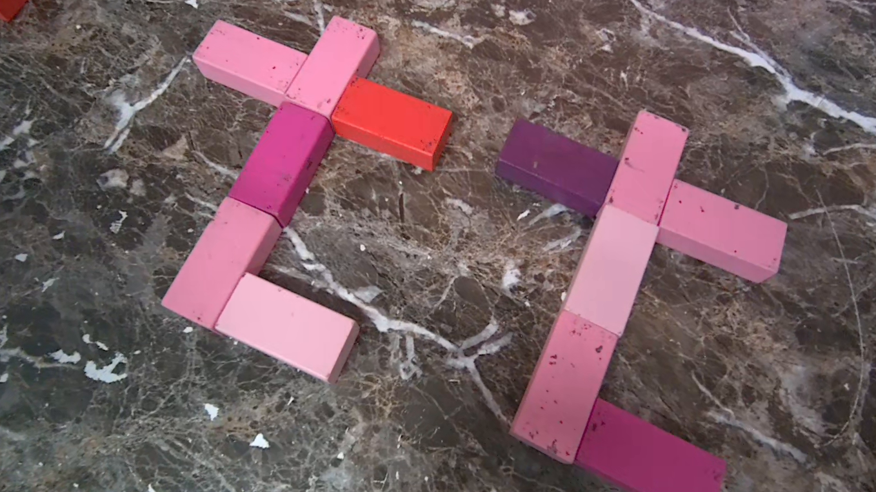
Operator: What's the camera's distance to the light pink block seen at x=715, y=229, in centimetres? Digits only.
Robot: 22.1
Operator: Can I get the width of the light pink block seen at x=715, y=229, in centimetres? Digits only.
Robot: 3.2
Operator: I'm curious how long the light pink block seen at x=715, y=229 is. Give it in centimetres. Digits only.
Robot: 6.0
